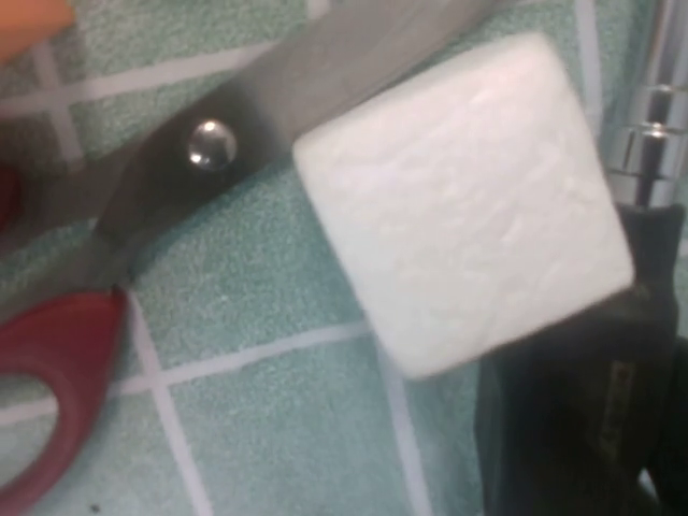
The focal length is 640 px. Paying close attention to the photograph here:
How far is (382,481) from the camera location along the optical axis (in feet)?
0.428

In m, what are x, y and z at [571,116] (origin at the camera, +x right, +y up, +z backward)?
(0.032, 0.020, -0.088)

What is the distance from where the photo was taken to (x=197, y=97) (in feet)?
0.320

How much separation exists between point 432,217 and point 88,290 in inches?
2.26

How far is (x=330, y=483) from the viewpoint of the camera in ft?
0.423

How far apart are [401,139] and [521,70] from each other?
17 millimetres

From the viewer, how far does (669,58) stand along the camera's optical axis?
103mm

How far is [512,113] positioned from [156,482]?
9.2 centimetres

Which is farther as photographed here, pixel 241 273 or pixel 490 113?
pixel 241 273

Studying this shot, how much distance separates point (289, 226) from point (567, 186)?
0.145ft

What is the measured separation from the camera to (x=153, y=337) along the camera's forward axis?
113 millimetres

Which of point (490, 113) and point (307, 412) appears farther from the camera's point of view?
point (307, 412)

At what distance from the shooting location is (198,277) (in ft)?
0.360

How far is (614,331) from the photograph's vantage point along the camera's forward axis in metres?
0.110

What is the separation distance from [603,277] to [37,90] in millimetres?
87

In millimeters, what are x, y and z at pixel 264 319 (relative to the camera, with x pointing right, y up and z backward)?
(-12, -10, -114)

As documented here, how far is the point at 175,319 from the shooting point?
11.2 cm

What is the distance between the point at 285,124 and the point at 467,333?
42 millimetres

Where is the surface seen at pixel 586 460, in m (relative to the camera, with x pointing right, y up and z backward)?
(0.030, -0.023, -0.077)

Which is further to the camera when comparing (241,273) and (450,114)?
(241,273)

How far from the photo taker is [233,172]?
0.334 ft
